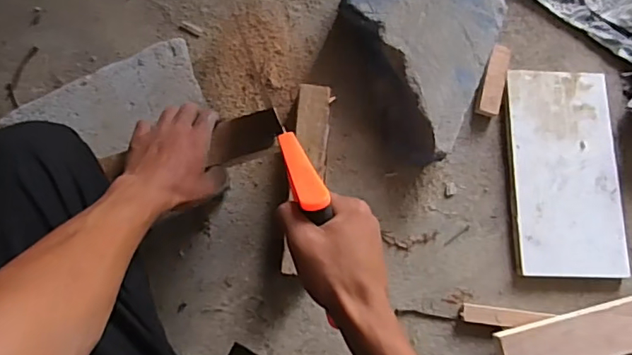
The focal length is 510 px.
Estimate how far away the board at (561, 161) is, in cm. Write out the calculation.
Opposite edges: (558, 71), (574, 278)
Actual size ≈ 27.4 cm
Size in pixels = sqrt((574 - 558)^2 + (278 - 71)^2) = 208 px
Distance from the camera = focal length * actual size / size in pixels = 510 * 27.4 / 208 = 67.2 cm
